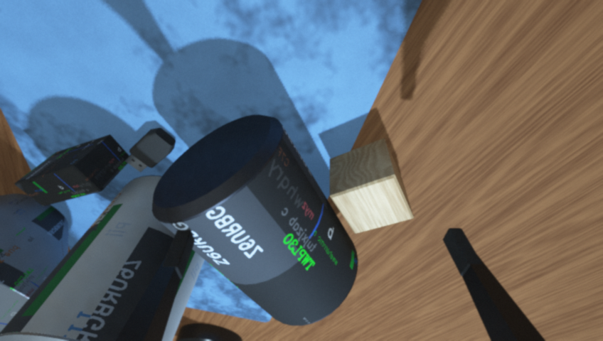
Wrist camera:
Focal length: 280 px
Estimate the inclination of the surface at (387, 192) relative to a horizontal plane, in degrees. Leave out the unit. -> 0
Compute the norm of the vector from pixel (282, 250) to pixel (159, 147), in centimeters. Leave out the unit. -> 10.2
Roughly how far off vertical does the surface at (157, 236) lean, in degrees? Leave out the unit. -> 0
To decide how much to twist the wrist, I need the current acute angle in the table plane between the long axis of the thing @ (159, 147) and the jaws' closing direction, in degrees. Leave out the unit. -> 39
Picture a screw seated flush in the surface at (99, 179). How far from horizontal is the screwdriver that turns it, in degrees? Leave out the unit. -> 0
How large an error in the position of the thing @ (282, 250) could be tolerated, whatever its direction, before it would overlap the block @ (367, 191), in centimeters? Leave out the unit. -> 0.4
